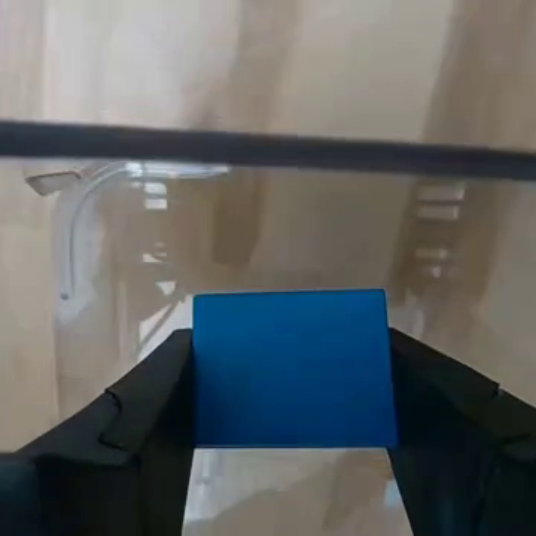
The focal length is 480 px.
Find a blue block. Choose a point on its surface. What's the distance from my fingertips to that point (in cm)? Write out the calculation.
Where the fingertips would meet: at (275, 358), depth ≈ 11.0 cm
Blue block: at (291, 347), depth ≈ 9.2 cm
Ahead = object depth − fingertip depth = 9.2 − 11.0 = -1.8 cm
Right of the fingertips ≈ 0.1 cm
Down from the fingertips ≈ -0.5 cm
Straight-line distance = √(ahead² + right² + down²) = √((-1.8)² + 0.1² + (-0.5)²) = 1.9 cm
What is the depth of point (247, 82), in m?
0.12
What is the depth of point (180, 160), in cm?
12.4
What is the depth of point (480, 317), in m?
0.13
